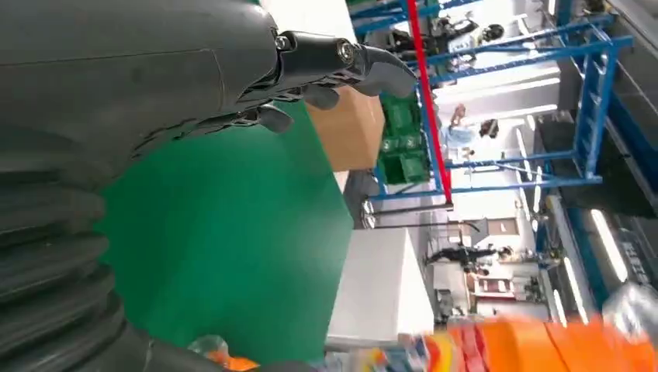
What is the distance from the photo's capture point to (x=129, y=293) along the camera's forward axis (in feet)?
1.087

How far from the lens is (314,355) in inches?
28.05

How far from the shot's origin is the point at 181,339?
38.7 cm

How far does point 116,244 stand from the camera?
32.2 centimetres

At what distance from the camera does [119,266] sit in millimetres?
324
